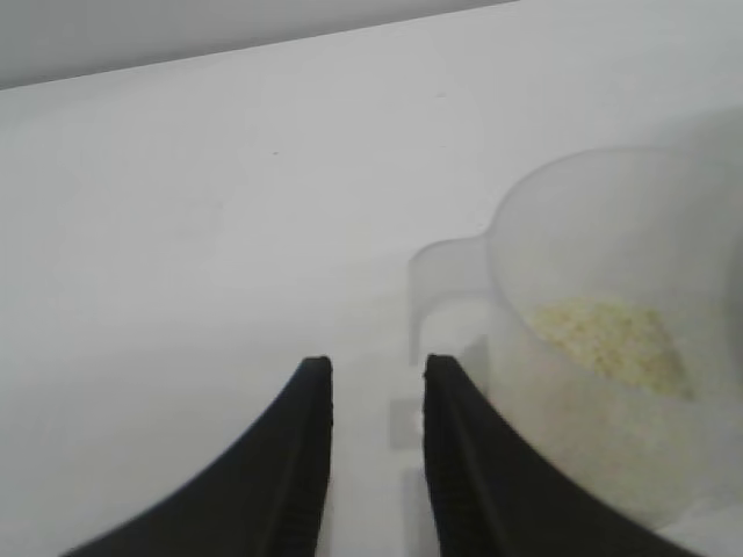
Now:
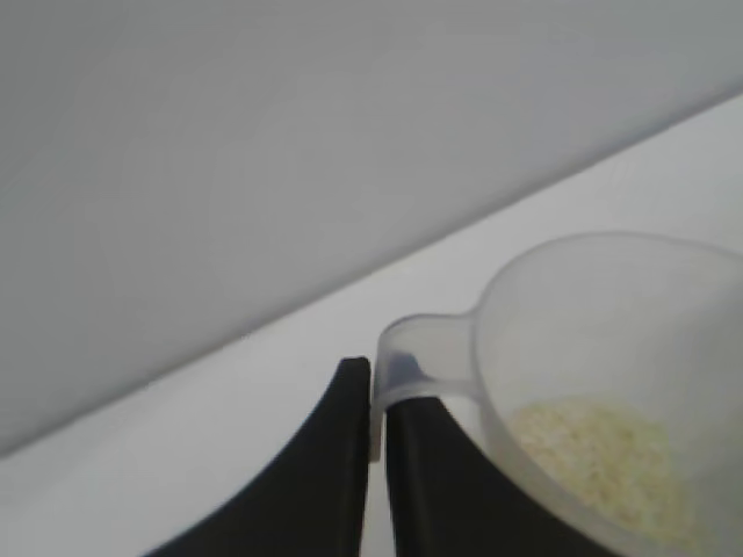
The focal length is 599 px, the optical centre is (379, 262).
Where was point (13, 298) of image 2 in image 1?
out of view
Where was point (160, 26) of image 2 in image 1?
out of view
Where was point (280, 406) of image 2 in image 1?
[270, 97]
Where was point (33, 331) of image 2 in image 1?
out of view
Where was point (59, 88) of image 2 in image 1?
out of view
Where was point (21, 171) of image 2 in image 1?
out of view
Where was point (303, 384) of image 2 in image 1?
[298, 84]
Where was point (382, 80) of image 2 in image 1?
out of view
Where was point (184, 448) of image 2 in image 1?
[161, 109]
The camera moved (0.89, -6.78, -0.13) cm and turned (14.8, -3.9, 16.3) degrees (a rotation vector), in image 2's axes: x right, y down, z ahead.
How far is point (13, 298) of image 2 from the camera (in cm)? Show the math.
Same point in image 1: out of view, so can't triangulate
Estimated depth ≈ 34.4 cm
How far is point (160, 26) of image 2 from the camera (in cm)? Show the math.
Same point in image 1: out of view, so can't triangulate
Estimated depth ≈ 29.4 cm
